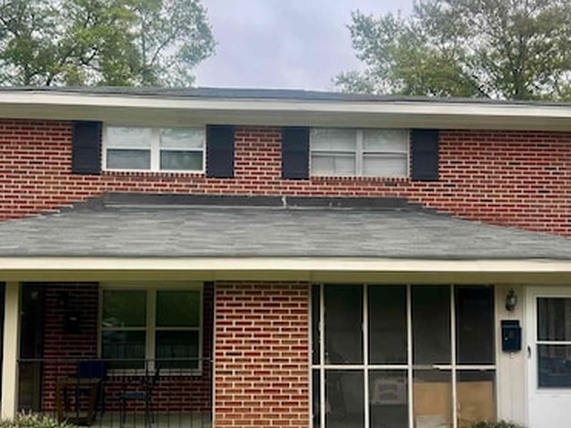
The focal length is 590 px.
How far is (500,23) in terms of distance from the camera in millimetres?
24498

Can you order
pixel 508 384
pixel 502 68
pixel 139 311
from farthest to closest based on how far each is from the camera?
pixel 502 68
pixel 139 311
pixel 508 384

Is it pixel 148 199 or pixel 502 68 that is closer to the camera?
pixel 148 199

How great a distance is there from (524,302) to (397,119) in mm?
3948

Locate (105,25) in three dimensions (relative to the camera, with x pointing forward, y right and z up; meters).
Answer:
(25.25, -7.58, 7.88)

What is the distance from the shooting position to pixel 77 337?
31.7ft

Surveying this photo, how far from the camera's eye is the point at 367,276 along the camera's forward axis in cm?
797

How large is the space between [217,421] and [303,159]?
4914 millimetres

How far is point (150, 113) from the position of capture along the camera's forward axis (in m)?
10.2

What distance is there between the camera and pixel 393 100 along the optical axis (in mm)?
10463

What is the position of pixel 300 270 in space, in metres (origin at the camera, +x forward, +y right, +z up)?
(7.57, 0.19, -0.73)

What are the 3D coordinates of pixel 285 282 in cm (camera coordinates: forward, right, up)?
(805, 0, -94)

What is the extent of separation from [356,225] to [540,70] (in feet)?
58.8

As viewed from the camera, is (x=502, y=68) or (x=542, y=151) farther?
(x=502, y=68)

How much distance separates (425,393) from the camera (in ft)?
26.5

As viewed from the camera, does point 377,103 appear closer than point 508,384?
No

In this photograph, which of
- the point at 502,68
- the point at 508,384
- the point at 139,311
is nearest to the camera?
the point at 508,384

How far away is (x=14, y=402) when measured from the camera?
25.2ft

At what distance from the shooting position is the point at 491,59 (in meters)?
25.0

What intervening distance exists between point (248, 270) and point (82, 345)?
3.92 metres

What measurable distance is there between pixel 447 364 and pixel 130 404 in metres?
5.15

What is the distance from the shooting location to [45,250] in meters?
7.33

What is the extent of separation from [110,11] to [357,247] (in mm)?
21309
